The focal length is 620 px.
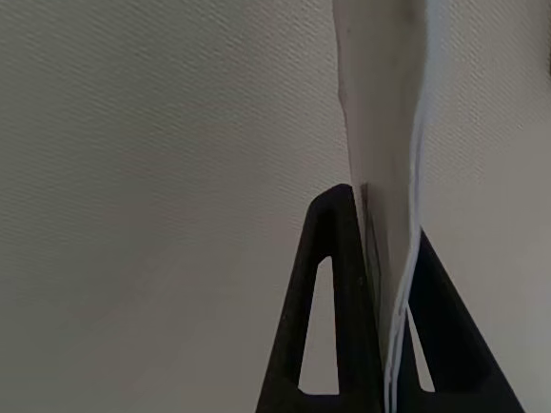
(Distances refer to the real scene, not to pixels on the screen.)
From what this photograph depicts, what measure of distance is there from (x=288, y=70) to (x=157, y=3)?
46mm

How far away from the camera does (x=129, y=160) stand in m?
0.182

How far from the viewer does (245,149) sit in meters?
0.199

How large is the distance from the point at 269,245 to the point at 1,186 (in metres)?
0.095

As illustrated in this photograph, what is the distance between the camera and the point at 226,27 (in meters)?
0.172

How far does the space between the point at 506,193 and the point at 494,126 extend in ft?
0.146

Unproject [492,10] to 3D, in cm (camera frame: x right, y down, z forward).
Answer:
(7.5, -6.7, 21.2)

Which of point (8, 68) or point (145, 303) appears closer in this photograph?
point (8, 68)

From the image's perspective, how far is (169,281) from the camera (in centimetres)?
21.7

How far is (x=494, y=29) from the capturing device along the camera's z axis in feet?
0.715

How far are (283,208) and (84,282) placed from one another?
71 millimetres

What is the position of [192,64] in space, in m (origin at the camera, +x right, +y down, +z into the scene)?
(-0.023, -0.039, 0.174)

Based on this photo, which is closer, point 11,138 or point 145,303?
point 11,138

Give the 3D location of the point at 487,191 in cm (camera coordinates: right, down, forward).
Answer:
(9.5, -0.6, 27.2)

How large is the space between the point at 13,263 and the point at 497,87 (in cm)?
18.1

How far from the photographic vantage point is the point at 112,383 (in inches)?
9.23

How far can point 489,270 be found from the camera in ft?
1.026

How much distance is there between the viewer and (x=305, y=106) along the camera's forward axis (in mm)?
199

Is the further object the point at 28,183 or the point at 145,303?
the point at 145,303

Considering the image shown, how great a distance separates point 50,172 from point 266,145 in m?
0.066

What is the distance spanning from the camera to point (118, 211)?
19.1 centimetres
